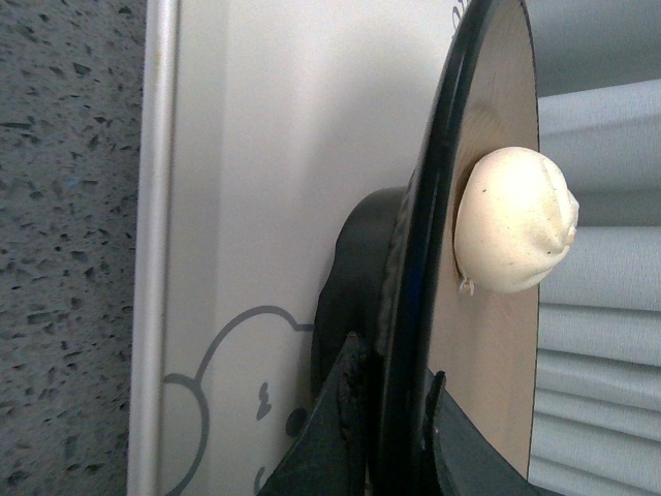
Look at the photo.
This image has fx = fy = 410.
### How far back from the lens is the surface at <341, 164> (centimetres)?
around 15.3 centimeters

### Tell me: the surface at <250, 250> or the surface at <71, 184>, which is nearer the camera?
the surface at <71, 184>

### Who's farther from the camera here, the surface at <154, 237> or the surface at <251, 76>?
the surface at <251, 76>

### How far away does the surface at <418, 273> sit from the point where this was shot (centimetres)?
around 6.7 centimeters

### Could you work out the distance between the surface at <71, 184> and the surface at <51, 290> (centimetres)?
around 2.2 centimeters

